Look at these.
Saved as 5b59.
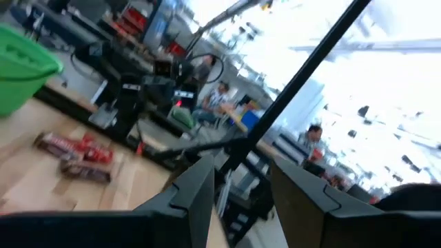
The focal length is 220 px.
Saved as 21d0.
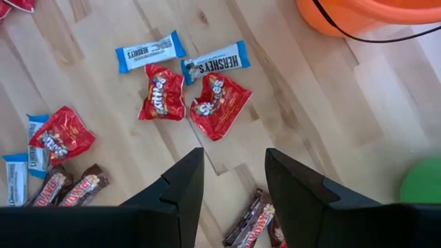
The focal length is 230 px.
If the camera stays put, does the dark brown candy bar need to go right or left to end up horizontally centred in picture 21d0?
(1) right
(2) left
1
